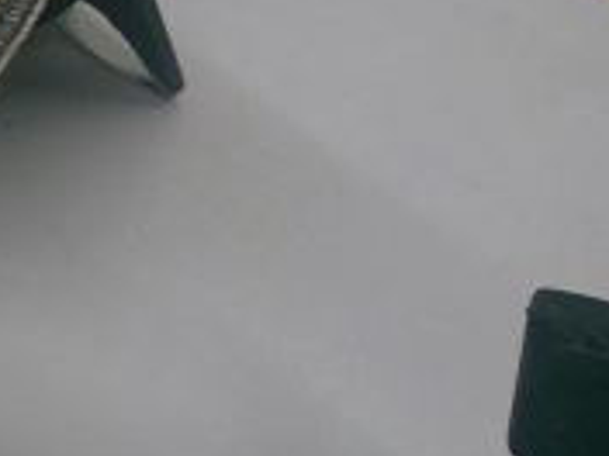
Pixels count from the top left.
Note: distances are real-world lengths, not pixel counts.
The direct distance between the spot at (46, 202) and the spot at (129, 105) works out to five centimetres.
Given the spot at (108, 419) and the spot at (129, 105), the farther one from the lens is the spot at (129, 105).
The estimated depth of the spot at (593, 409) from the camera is nine centimetres.
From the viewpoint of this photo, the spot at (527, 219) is twenty-six centimetres away.
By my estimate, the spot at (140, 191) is twenty centimetres from the camera.
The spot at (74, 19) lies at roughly twenty-three centimetres from the camera.
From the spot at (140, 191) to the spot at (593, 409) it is thirteen centimetres.
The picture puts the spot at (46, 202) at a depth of eighteen centimetres.
